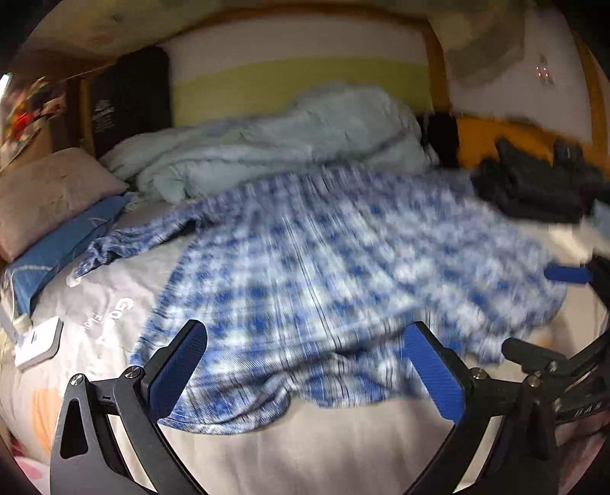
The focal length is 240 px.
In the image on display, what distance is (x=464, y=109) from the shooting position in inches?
35.91

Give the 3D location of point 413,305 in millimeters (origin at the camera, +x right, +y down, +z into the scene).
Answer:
(107, 50, 210)

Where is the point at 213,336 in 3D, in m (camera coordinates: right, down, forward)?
(-0.090, 0.082, 0.209)

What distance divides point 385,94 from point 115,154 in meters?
1.212

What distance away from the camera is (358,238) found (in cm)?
35.5

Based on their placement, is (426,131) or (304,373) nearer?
(304,373)

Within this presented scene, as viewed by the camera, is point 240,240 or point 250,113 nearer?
point 240,240

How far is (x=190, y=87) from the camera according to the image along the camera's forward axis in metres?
0.885

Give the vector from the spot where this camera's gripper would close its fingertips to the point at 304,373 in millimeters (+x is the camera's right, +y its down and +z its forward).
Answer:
(0, 63, 44)

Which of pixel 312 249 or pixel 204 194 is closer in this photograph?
pixel 312 249

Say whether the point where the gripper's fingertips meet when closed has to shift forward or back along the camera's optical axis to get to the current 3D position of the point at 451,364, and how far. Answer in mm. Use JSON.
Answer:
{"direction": "back", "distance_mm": 64}

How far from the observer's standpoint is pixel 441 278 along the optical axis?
9.14 inches

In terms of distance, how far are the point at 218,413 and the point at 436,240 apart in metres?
0.341

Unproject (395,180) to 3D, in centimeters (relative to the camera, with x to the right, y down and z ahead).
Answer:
(23.7, -19.3, 56.2)

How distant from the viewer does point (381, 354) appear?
17.7 cm

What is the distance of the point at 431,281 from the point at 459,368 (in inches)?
7.48

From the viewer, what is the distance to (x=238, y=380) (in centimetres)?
16.6

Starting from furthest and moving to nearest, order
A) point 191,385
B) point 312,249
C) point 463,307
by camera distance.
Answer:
point 312,249
point 463,307
point 191,385

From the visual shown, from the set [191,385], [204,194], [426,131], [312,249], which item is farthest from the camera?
[426,131]

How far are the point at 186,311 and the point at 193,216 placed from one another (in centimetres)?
29.9

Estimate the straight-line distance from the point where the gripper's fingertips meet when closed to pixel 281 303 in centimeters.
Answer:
12.2

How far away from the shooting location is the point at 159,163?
733 mm

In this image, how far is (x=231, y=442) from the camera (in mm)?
126

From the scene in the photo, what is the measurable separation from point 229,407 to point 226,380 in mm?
25

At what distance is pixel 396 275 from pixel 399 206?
0.758ft

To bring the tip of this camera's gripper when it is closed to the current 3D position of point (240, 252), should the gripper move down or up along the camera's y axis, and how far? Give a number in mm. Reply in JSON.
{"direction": "up", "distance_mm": 37}

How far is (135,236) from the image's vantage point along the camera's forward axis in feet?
1.559
